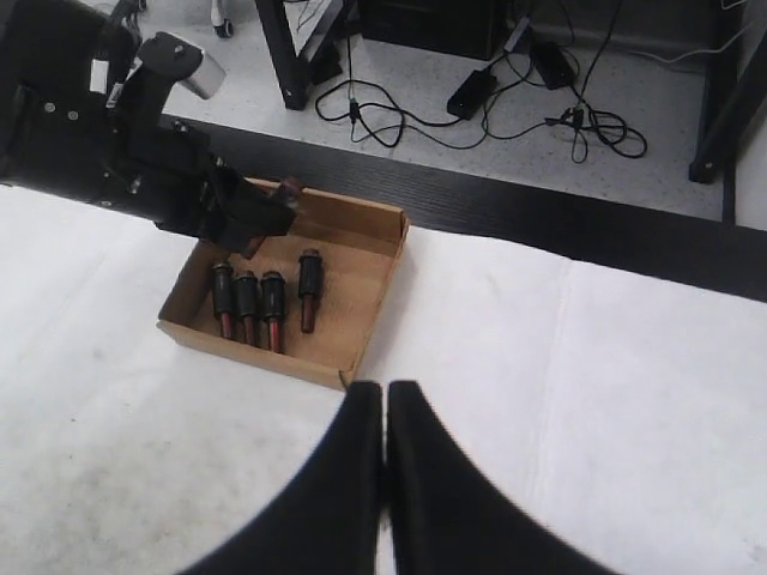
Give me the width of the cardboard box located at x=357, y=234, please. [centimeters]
Approximately 16.3 centimeters.
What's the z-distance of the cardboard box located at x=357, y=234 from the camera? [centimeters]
About 52.8 centimeters from the camera.
